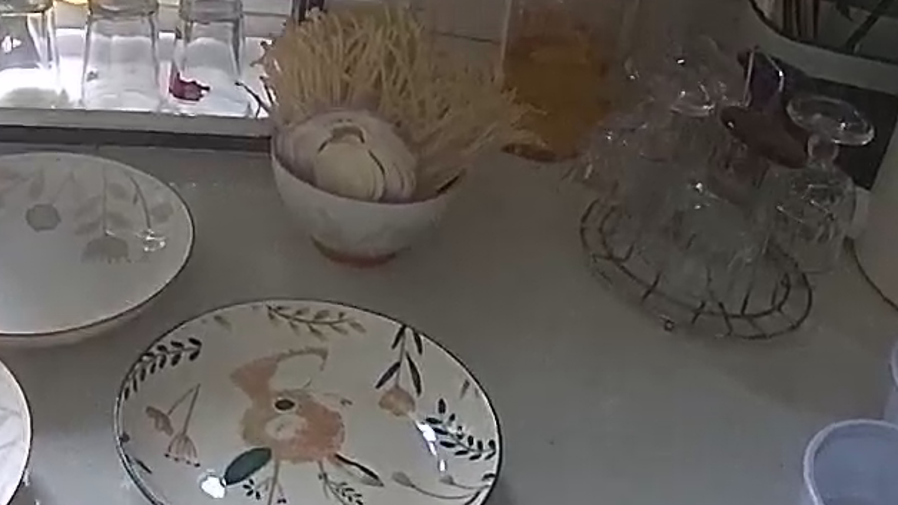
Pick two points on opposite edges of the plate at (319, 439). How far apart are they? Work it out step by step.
Real span ~ 18.4 cm
Edges: (116, 427), (499, 449)
Span in pixels = sqrt((499 - 116)**2 + (449 - 427)**2) = 384 px
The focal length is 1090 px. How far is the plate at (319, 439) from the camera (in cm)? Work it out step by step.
Depth = focal length * real span / span in pixels = 1090 * 18.4 / 384 = 52.2 cm
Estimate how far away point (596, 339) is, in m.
0.642
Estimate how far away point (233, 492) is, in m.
0.510
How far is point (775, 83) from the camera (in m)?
0.663
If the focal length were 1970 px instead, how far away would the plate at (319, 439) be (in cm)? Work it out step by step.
Depth = focal length * real span / span in pixels = 1970 * 18.4 / 384 = 94.4 cm
